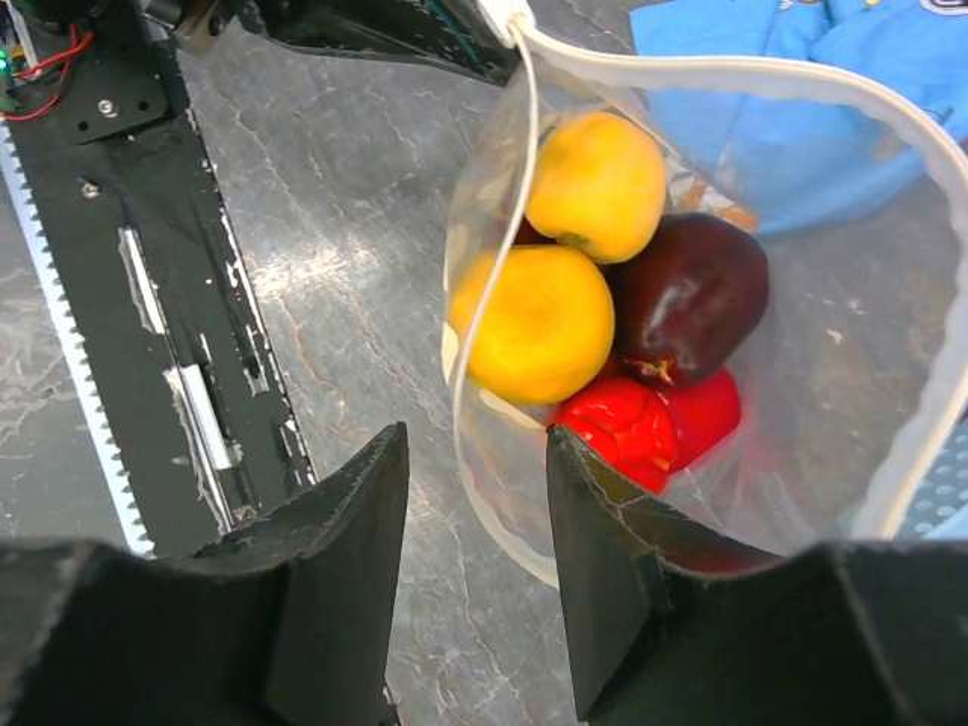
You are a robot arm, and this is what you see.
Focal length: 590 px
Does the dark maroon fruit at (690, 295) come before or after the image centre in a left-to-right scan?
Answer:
After.
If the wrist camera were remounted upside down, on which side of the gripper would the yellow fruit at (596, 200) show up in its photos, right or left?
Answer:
Left.
